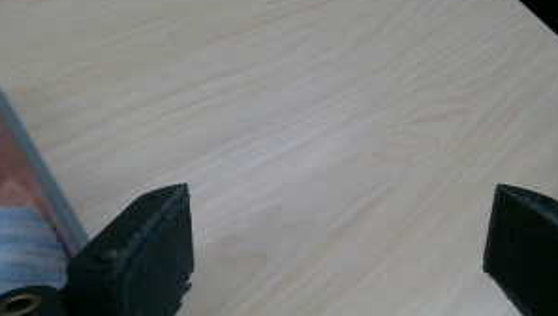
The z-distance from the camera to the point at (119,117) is 0.284 metres.
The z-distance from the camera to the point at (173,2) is 0.352 metres.
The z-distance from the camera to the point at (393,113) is 0.346 metres.
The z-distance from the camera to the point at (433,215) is 0.299 metres.
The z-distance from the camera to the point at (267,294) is 0.242 metres.
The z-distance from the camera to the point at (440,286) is 0.269 metres.
